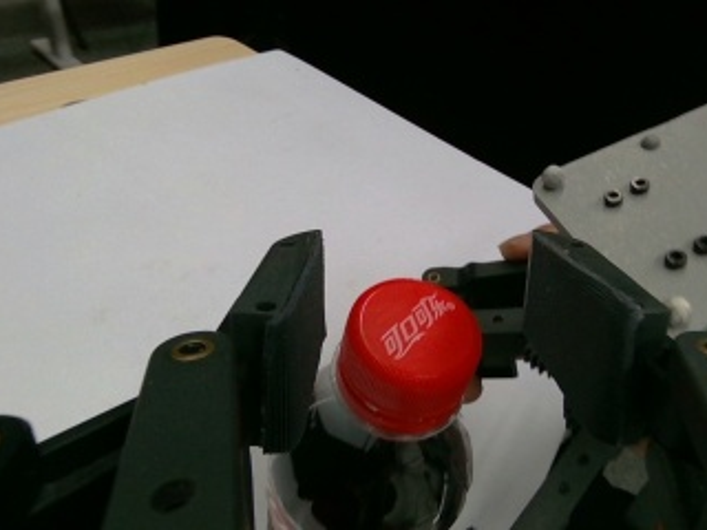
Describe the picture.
A black two-jawed gripper is positioned around the top of a clear bottle of dark liquid with a red cap, above a white surface.

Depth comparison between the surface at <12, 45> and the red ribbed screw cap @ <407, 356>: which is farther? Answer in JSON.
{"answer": "surface at <12, 45>"}

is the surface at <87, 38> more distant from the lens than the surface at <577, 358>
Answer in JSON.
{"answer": true}

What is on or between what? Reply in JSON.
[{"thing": "red cap", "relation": "on", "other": "bottle"}, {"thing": "white lettering", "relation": "on", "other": "red cap"}, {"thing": "bottle", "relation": "between", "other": "gripper jaws"}]

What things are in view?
There is a capped bottle of dark liquid, a black gripper, a white surface with a light wooden edge behind it, a grey metal plate with bolts, and part of someone's fingers.

